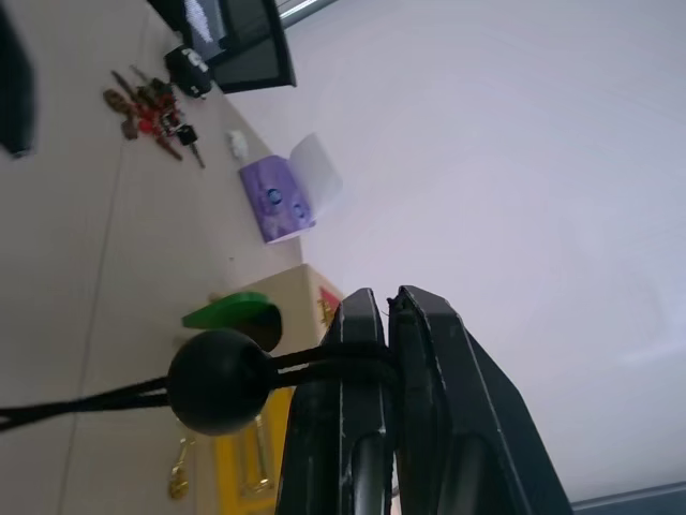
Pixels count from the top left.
Q: Would the surface at (211, 30) be farther from the viewpoint than the surface at (489, 365)?
A: yes
Q: Would the surface at (140, 152) be farther from the viewpoint than the surface at (265, 164)?
A: no
Q: Would the surface at (185, 421) be farther from the viewpoint than the surface at (192, 135)?
A: no
Q: does the surface at (218, 362) sit further than 60 mm away from the lens
A: yes
